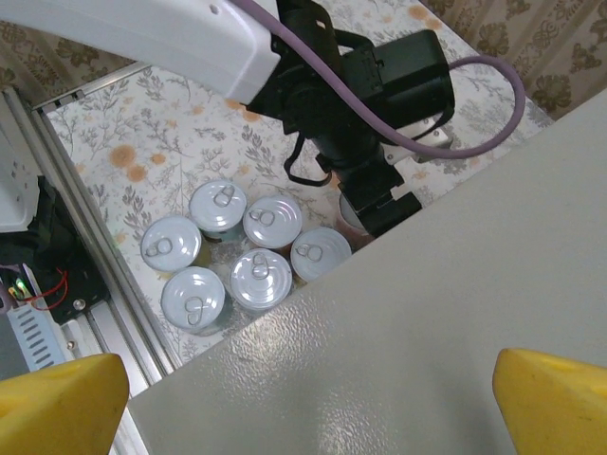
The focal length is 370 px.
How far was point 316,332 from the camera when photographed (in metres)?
0.142

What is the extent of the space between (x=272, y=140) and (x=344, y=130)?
0.301 metres

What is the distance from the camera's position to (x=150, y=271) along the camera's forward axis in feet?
1.647

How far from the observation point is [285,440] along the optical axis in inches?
5.00

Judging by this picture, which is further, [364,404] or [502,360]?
[364,404]

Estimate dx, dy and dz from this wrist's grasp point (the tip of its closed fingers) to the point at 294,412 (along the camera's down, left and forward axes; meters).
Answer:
(0.030, 0.005, 0.037)

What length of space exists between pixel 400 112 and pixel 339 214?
218 millimetres

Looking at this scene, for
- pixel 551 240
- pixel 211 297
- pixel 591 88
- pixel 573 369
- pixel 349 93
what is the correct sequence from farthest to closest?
1. pixel 591 88
2. pixel 211 297
3. pixel 349 93
4. pixel 551 240
5. pixel 573 369

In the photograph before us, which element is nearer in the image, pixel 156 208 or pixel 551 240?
pixel 551 240

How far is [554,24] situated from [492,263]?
61.5 centimetres

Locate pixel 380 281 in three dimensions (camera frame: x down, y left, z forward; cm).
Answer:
(2.2, -3.0, 15.1)

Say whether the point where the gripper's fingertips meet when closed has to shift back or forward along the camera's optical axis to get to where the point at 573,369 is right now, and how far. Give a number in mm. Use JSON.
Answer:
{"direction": "back", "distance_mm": 17}

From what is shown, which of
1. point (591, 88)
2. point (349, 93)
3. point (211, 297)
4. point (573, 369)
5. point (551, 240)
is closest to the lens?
point (573, 369)

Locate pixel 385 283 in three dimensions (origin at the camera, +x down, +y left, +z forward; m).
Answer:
(0.023, -0.032, 0.150)

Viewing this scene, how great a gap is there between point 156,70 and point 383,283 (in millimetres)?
638

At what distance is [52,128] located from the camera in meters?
0.584

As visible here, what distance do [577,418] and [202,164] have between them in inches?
22.03

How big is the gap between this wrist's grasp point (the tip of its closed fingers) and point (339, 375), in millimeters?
48

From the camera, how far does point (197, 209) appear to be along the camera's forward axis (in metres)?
0.474

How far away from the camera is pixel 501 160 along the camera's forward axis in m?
0.176

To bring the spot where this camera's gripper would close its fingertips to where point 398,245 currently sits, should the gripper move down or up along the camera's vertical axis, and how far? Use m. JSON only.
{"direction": "up", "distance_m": 0.028}

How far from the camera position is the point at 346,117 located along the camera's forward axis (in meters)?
0.284

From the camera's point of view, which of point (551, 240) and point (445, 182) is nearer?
point (551, 240)

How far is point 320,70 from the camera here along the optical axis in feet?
0.785

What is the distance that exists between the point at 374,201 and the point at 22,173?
1.152ft

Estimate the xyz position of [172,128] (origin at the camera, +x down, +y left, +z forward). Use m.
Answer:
(-0.159, 0.215, 0.592)

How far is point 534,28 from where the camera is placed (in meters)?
0.598
